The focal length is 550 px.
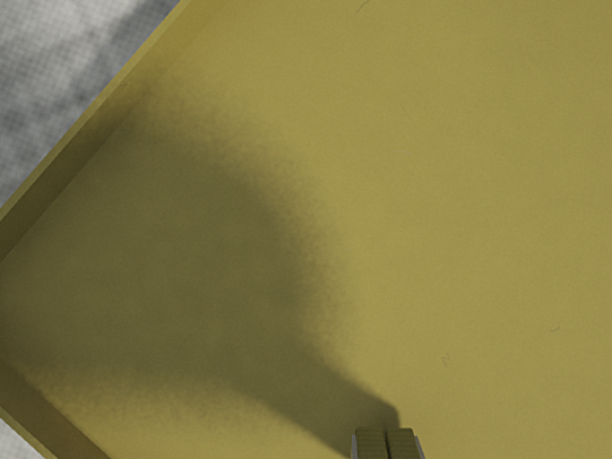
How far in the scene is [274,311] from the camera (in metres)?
0.143

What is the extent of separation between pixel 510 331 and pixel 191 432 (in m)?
0.085

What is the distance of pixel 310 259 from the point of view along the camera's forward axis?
0.467 ft

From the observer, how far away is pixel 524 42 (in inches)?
5.48

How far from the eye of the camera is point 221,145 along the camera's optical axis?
145mm

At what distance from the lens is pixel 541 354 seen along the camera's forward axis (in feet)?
0.451

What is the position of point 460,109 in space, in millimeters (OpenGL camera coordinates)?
(40, 31, -140)

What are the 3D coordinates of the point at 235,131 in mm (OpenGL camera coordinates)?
(-18, 25, -144)

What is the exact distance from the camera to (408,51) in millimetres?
141

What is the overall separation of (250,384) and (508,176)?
0.278 ft

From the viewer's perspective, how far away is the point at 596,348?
136mm

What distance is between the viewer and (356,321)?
14.1cm

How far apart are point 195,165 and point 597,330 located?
0.111 m

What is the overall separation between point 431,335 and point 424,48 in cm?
7.4
